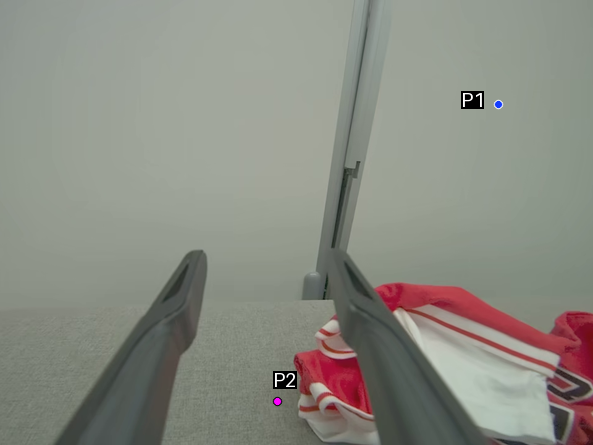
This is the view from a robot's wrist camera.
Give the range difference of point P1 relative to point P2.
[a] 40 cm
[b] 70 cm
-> [a] 40 cm
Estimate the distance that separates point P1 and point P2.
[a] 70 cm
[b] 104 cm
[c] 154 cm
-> [a] 70 cm
